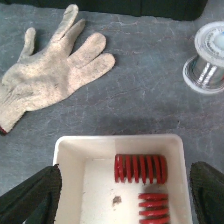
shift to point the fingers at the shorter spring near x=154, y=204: Right: 3 cm, down: 8 cm.
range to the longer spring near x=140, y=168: 19 cm.
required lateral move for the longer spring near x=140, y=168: Right.
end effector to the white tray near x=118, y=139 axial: 6 cm.
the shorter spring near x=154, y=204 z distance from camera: 17 cm.
